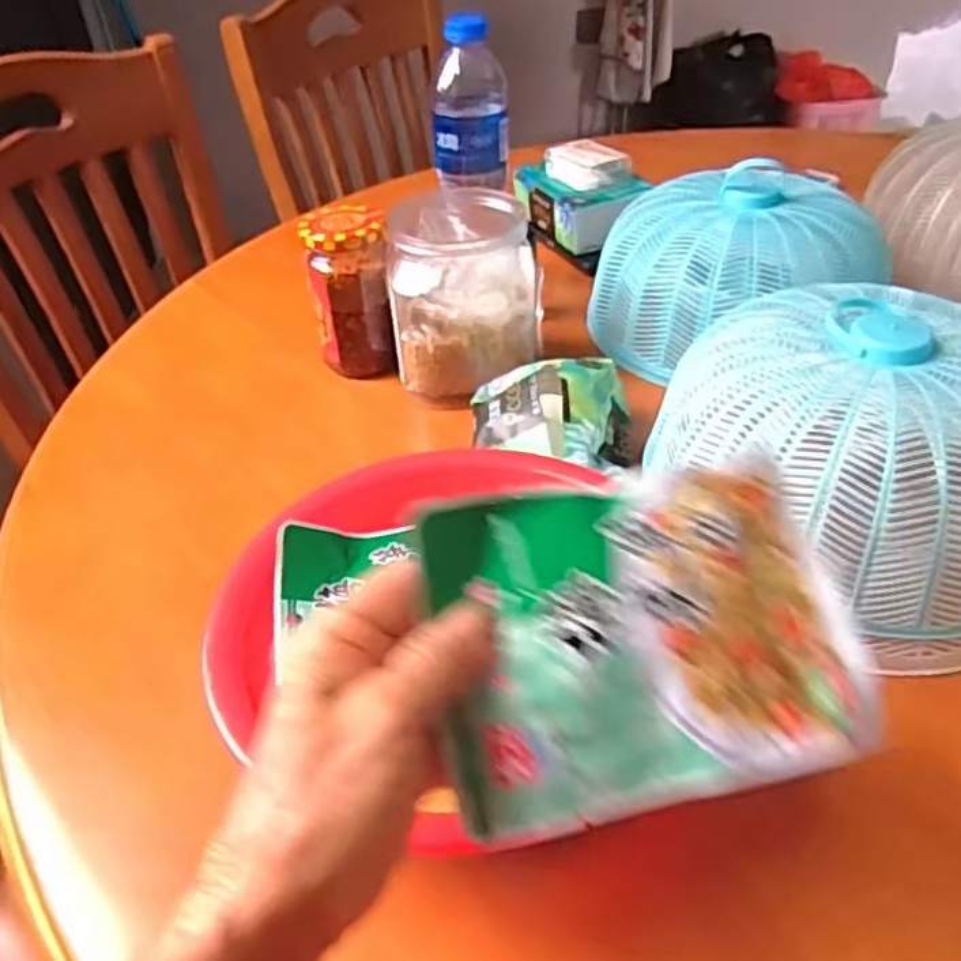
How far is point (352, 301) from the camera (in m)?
0.644
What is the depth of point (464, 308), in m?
0.599
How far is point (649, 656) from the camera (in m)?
0.285
